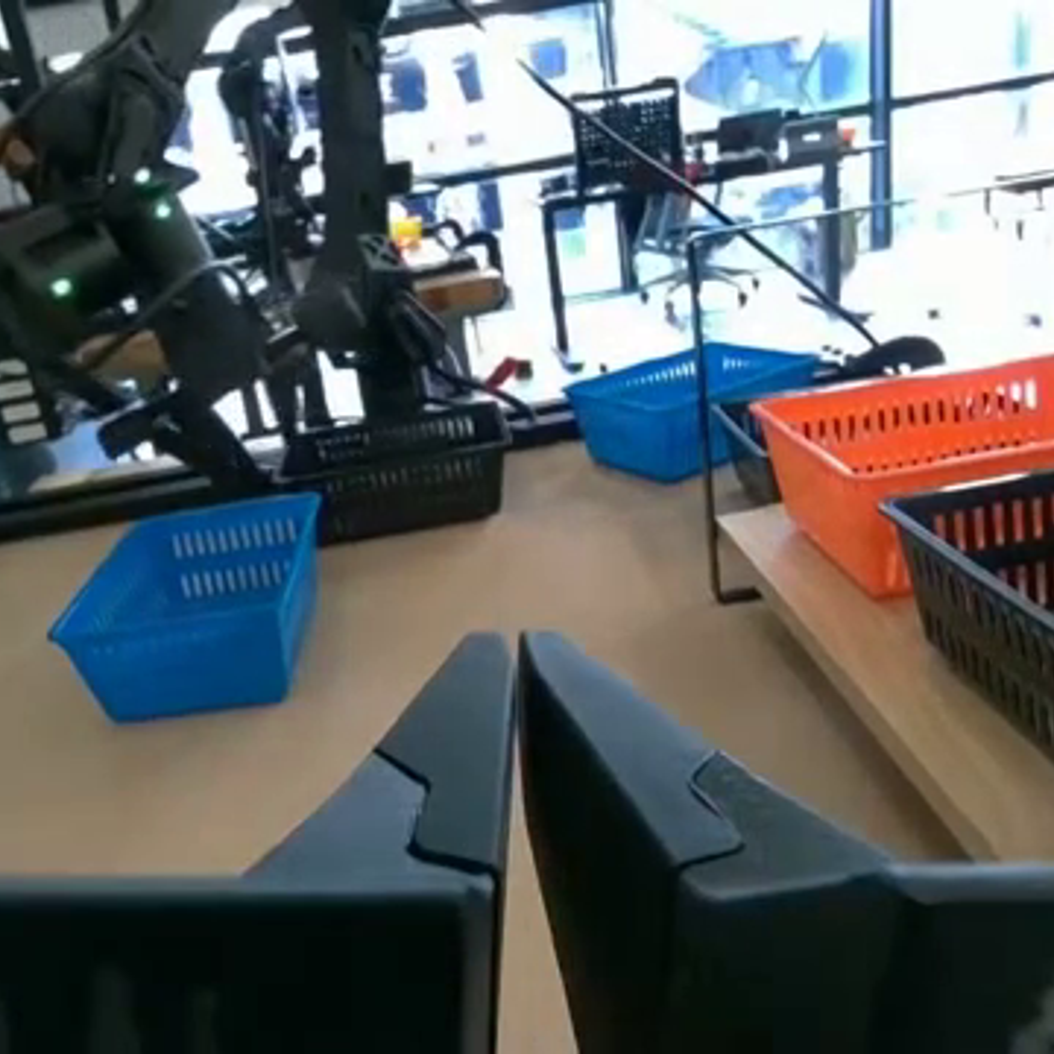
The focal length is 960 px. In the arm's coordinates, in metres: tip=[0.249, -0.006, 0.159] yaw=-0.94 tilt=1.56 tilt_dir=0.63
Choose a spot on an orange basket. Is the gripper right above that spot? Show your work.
Orange basket: pixel (871, 440)
Spot straight below the gripper: below the image
Gap right in the image ≈ 0.196 m
Gap up in the image ≈ 0.382 m
Image right, in the arm's axes = (cos(yaw), sin(yaw)) = (cos(-0.94), sin(-0.94)) = (0.590, -0.808)
Image up, in the arm's axes = (-sin(yaw), cos(yaw)) = (0.808, 0.590)
Move = gap right × image right + gap up × image up = 0.196 × (0.590, -0.808) + 0.382 × (0.808, 0.590) = (0.424, 0.067) m
New position = tip + move = (0.249, -0.006) + (0.424, 0.067) = (0.673, 0.061) m
Length of the move = √(0.424² + 0.067²) = 0.429 m
Lined up (within 0.02 m)? 0.429 ≥ 0.02, so no
